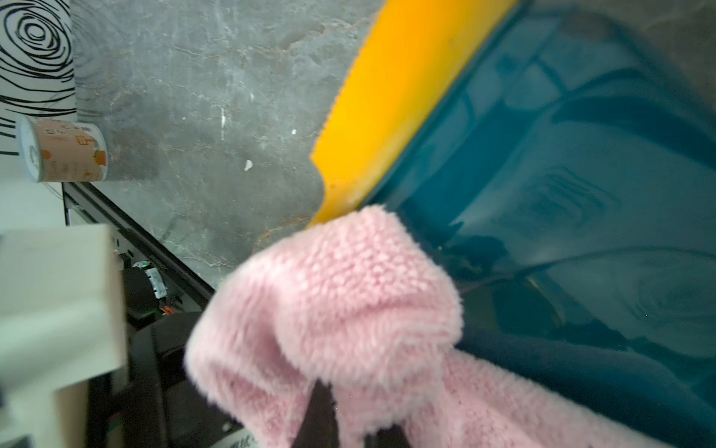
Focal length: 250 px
Question: is the spot at (342, 39) more distant from the lens than the small can @ (62, 151)
Answer: No.

Question: What depth does the camera see the spot at (84, 92) at?
Answer: Roughly 348 millimetres.

Question: Which sits further from the lens, the spot at (191, 279) or the spot at (203, 143)?
Answer: The spot at (191, 279).

Question: delta depth the spot at (163, 167) vs the spot at (294, 30)?
Answer: Roughly 107 millimetres.

Question: What's the distance from my viewpoint to the spot at (173, 266)?
Answer: Roughly 300 millimetres.

